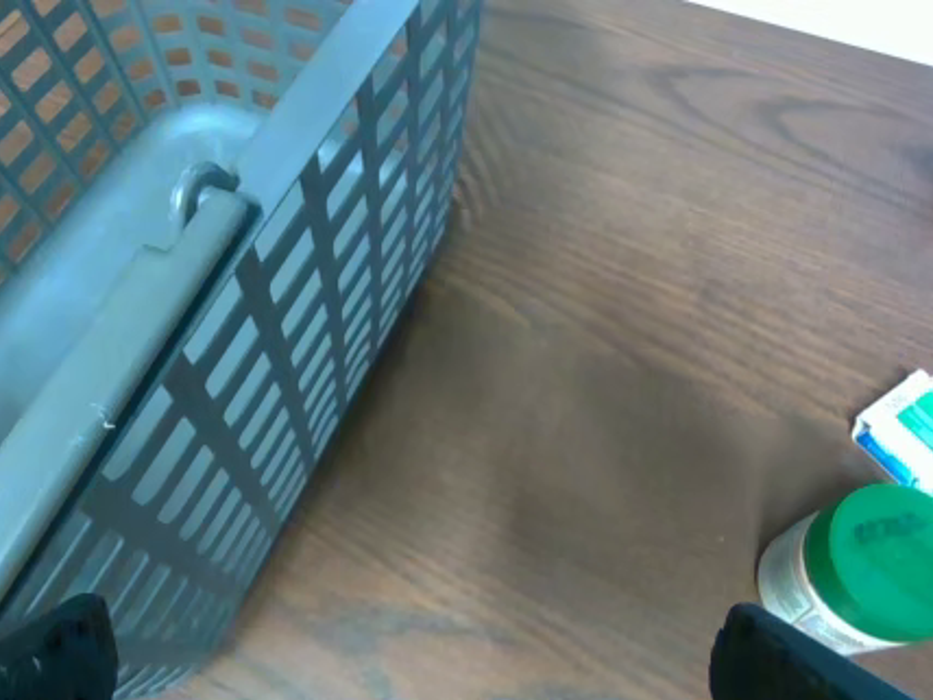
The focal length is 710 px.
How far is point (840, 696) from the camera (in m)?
0.068
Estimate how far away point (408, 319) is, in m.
0.457
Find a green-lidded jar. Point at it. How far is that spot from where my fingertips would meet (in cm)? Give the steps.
Where the fingertips would meet: pixel (408, 644), depth ~ 9.5 cm
Green-lidded jar: pixel (873, 574), depth ~ 29.7 cm
Ahead = object depth - fingertip depth = 29.7 - 9.5 = 20.2 cm
Right of the fingertips ~ 19.5 cm
Down from the fingertips ~ 4.3 cm
Distance = sqrt(ahead**2 + right**2 + down**2) = sqrt(20.2**2 + 19.5**2 + 4.3**2) = 28.4 cm
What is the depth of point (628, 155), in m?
0.507
